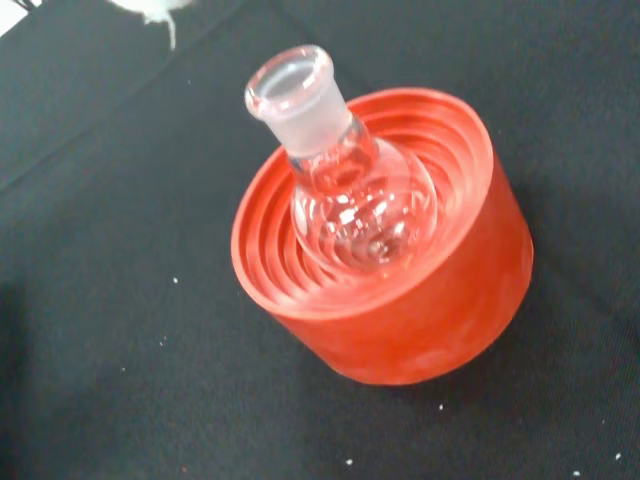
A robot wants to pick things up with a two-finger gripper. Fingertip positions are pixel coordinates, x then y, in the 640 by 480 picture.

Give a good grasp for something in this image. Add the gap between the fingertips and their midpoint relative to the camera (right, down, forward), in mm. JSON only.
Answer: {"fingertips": [[243, 181], [404, 78]], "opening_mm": 62, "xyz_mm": [0, -36, 199]}

